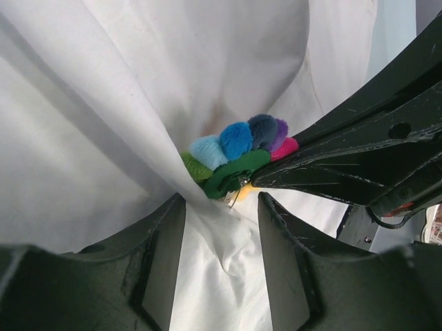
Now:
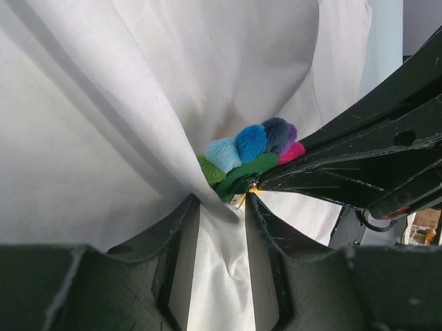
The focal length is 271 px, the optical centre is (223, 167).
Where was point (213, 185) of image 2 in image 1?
[200, 182]
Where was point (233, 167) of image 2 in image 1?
[220, 164]
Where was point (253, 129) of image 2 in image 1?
[236, 126]
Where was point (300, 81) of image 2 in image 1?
[297, 75]
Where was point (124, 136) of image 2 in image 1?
[106, 134]
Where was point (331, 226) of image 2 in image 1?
[336, 223]
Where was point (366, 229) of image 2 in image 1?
[378, 226]
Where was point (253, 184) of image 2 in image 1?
[245, 181]
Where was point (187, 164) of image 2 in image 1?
[169, 162]
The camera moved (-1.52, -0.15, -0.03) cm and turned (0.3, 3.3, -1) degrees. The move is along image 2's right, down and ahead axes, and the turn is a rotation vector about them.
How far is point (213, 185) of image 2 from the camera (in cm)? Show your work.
Match in image 1: (200, 182)
Lens distortion: small
Corrected for the turn = (200, 182) rotated by (-0.3, -3.3, 1) degrees = (184, 183)
Parallax in x = 184 - 213 = -29 px
Pixels from centre = 184 - 223 = -39 px
Depth = (focal length · move right - pixels from centre · move ahead) / parallax = (271 · (-1.52) - (-39) · (-0.03)) / (-29) = (-411.92 - 1.17) / (-29) = -413.09 / (-29) = 14.2 cm
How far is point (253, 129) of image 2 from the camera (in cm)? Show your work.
Match in image 1: (236, 126)
Lens distortion: small
Corrected for the turn = (236, 126) rotated by (-0.3, -3.3, 1) degrees = (221, 128)
Parallax in x = 221 - 253 = -32 px
Pixels from centre = 221 - 223 = -2 px
Depth = (focal length · move right - pixels from centre · move ahead) / parallax = (271 · (-1.52) - (-2) · (-0.03)) / (-32) = (-411.92 - 0.06) / (-32) = -411.98 / (-32) = 12.9 cm
